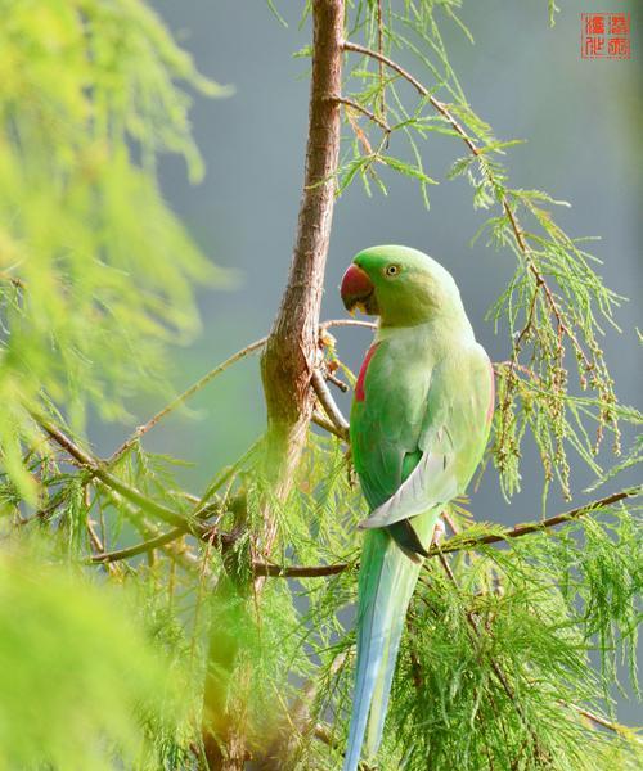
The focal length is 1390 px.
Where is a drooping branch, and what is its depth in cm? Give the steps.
Location: (503, 201)
Opposite edges: (349, 41), (590, 368)
Span in the image = sqrt((590 - 349)**2 + (368 - 41)**2) = 406 px
Real span ~ 40.7 cm
Depth = focal length * real span / span in the image = 1390 * 40.7 / 406 = 139.3 cm
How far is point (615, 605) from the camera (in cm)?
126.0
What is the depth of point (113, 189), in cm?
78.7
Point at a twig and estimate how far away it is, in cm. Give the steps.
Location: (458, 541)
Opposite edges: (261, 572), (639, 491)
Span in the image = sqrt((639 - 261)**2 + (572 - 491)**2) = 387 px
Real span ~ 35.5 cm
Depth = focal length * real span / span in the image = 1390 * 35.5 / 387 = 127.5 cm
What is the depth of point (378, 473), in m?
1.257
